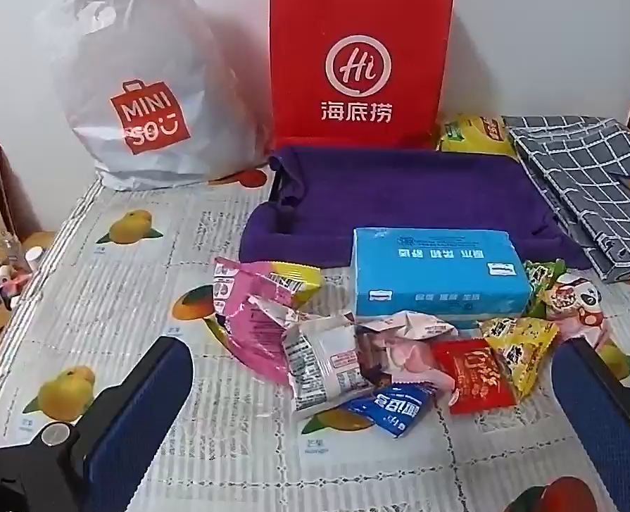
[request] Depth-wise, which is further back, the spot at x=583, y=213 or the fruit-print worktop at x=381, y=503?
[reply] The spot at x=583, y=213 is farther.
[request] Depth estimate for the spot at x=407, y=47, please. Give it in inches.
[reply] 19.4 inches, roughly.
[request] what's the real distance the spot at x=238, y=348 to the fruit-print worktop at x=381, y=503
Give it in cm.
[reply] I get 16.7 centimeters.
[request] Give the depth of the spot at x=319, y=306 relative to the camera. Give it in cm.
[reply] Somewhere near 41.4 centimeters.
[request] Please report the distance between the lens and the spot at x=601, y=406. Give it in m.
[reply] Somewhere near 0.073 meters.
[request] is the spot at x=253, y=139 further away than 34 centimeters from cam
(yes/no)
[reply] Yes
